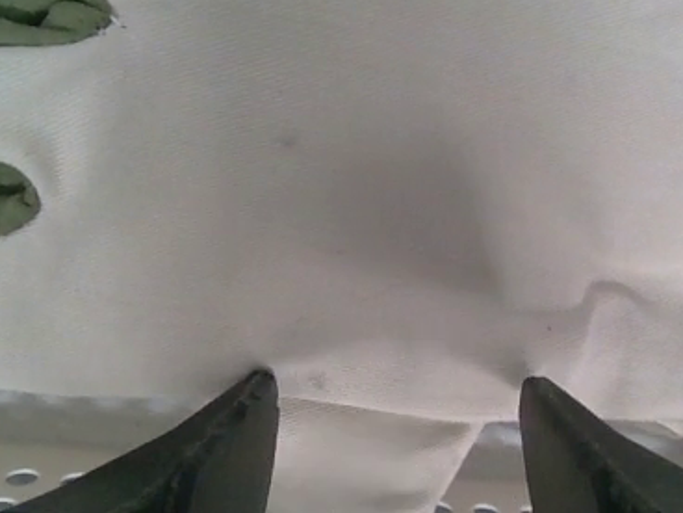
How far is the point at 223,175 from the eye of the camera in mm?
134

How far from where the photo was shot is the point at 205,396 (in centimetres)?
14.3

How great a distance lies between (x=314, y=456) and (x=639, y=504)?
3.32 inches

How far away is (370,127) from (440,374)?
5.1cm

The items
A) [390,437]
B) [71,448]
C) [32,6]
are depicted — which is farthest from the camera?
[71,448]

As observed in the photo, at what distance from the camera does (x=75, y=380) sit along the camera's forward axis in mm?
140

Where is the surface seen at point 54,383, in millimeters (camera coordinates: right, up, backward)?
(-54, -24, -140)

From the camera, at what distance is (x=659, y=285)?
6.00 inches

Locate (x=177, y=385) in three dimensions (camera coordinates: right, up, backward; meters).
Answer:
(-0.031, -0.025, -0.142)

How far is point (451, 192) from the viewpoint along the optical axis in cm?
13.9

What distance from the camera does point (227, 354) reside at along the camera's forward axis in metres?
0.14

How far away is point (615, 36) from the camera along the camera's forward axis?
0.451ft

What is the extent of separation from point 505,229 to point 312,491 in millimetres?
67

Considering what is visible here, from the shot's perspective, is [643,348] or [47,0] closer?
[47,0]

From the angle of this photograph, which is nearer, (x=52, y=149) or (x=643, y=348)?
(x=52, y=149)

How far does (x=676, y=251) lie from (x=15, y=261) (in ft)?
0.43

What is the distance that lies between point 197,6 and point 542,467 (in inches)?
3.90

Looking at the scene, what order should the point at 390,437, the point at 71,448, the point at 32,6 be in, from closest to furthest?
the point at 32,6 < the point at 390,437 < the point at 71,448

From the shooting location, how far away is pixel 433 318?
0.14 meters

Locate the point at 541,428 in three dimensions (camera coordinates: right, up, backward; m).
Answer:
(0.036, -0.031, -0.126)

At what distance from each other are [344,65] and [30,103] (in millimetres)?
53

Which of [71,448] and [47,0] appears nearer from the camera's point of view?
[47,0]

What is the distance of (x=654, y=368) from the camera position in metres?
0.16
